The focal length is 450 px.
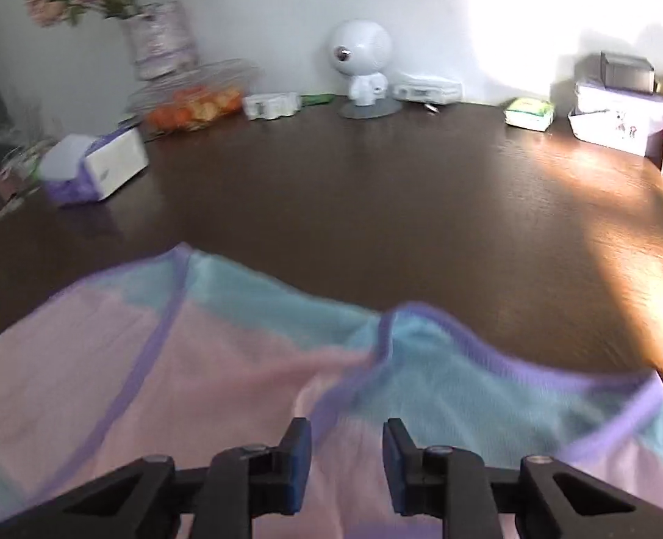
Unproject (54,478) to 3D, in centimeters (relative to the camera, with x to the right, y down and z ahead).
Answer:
(-16.5, 11.6, 20.9)

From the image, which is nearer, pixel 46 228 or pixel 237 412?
pixel 237 412

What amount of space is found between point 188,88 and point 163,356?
0.621m

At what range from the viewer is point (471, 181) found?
0.382m

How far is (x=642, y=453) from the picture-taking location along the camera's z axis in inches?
5.88

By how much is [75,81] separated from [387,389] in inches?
68.28

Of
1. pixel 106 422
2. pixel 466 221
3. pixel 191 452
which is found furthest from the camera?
pixel 466 221

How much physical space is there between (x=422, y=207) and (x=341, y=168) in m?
0.123

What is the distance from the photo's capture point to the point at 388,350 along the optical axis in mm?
231

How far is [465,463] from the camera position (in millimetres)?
86

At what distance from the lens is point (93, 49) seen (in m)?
1.206

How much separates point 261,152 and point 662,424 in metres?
0.500

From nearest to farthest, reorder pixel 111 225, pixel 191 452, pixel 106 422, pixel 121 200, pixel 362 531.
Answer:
pixel 362 531
pixel 191 452
pixel 106 422
pixel 111 225
pixel 121 200

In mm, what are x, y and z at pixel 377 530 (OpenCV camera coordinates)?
(19, 106, 163)

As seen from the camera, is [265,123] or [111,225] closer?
[111,225]

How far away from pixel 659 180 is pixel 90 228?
24.14 inches

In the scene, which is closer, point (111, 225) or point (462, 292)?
point (462, 292)

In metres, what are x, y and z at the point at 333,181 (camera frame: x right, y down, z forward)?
(0.002, -0.084, 0.430)

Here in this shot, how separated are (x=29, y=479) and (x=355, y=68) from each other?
1.786 ft

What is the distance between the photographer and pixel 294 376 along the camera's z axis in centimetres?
23.7

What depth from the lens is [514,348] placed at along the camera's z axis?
0.228 meters

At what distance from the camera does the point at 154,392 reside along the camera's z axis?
0.250 metres

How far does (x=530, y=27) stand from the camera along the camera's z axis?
0.454 metres
